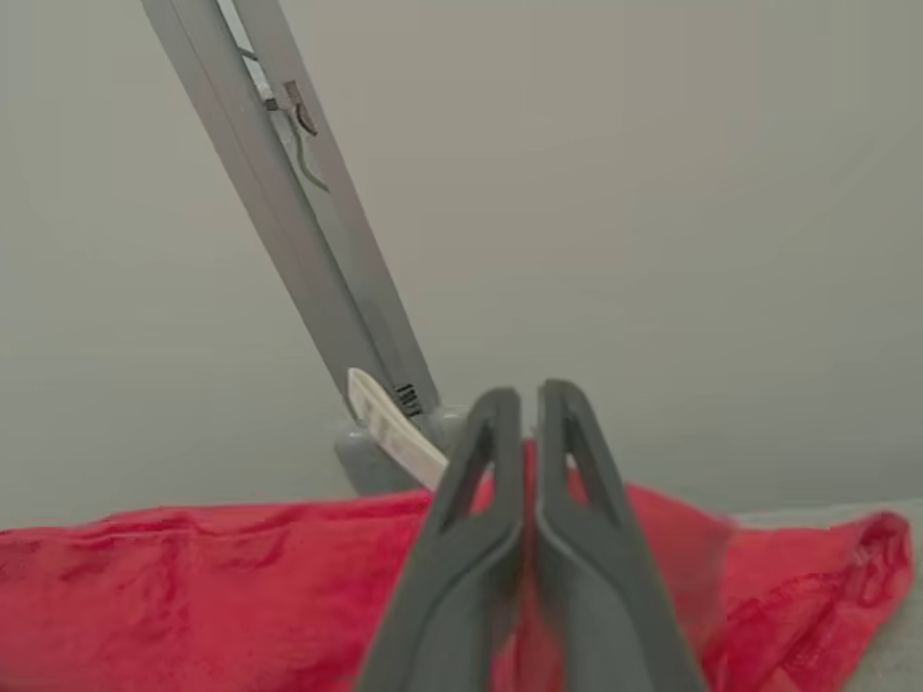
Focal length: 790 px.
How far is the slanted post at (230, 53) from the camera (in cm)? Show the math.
Actual size ≈ 7.4 cm
Endpoints: (179, 76), (291, 28)
Apparent size = √((291 − 179)² + (76 − 28)²) = 122 px
Depth = focal length × actual size / apparent size = 790 × 7.4 / 122 = 47.9 cm
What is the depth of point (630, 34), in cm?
41.5
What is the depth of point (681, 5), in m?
0.402
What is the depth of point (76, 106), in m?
0.488
